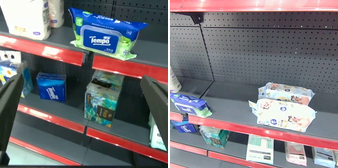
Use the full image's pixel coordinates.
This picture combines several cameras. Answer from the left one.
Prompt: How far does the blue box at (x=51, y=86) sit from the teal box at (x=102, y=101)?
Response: approximately 29.9 cm

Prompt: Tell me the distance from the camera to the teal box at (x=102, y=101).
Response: approximately 63.1 cm

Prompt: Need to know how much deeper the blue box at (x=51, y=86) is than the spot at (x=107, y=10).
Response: approximately 12.9 cm

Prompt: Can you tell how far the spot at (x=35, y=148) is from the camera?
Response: approximately 111.5 cm

